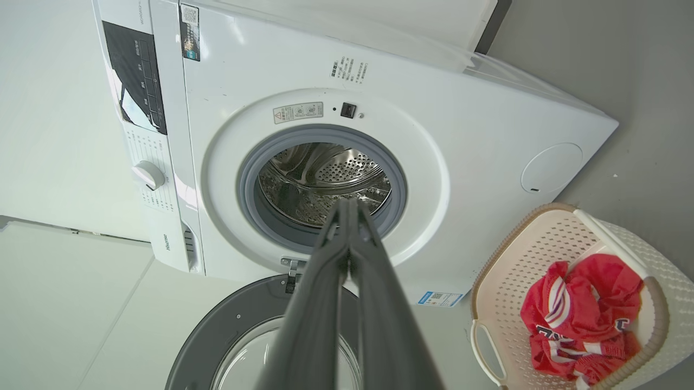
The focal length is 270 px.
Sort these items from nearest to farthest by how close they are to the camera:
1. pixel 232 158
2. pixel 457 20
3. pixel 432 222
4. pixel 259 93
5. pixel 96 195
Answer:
1. pixel 259 93
2. pixel 232 158
3. pixel 432 222
4. pixel 457 20
5. pixel 96 195

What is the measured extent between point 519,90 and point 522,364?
0.47m

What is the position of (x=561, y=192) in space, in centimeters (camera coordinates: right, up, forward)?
(45.3, 0.1, 54.4)

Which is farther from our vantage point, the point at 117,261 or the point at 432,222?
the point at 117,261

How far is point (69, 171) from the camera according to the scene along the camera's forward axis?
1141 mm

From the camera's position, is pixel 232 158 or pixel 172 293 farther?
pixel 172 293

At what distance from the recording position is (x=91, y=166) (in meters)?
1.13

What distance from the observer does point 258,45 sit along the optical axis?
354 millimetres

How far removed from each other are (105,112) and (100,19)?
85.7cm

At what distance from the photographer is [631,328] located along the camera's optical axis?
1.242ft

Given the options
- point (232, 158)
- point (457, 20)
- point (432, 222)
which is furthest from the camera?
point (457, 20)

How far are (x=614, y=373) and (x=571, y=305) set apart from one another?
14.4cm

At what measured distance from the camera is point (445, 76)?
1.244 feet

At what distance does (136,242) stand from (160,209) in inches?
44.61

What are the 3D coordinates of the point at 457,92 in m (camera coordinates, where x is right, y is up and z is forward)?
(0.169, 0.148, 0.394)

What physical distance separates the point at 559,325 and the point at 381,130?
0.41 m

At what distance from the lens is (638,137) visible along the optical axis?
1.393ft

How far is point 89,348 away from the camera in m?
1.02

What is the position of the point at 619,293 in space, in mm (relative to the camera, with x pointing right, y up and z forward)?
(426, -156, 391)

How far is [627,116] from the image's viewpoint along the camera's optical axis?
17.58 inches

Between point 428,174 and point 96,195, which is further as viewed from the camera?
point 96,195

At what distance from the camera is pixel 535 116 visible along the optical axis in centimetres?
42.0

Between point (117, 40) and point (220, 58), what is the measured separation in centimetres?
15.0
